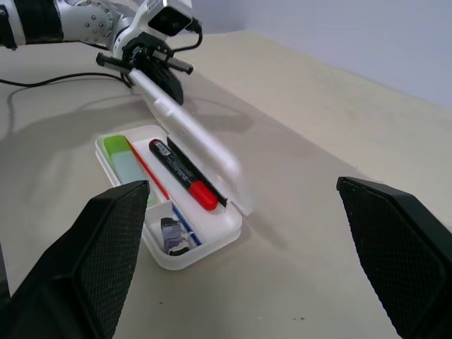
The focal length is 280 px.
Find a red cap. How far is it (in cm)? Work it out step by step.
Pixel: (200, 192)
Endpoints: (192, 183), (215, 208)
Size in pixels = √((215 - 192)² + (208 - 183)²) = 34 px
Actual size ≈ 3.4 cm
Distance = focal length · actual size / size in pixels = 280 · 3.4 / 34 = 28.0 cm
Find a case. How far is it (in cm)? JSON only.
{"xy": [217, 227], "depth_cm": 26.4}
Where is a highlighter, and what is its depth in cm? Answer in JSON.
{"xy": [128, 169], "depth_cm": 29.5}
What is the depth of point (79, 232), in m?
0.07
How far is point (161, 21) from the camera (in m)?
0.32
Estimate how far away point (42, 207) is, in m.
0.26
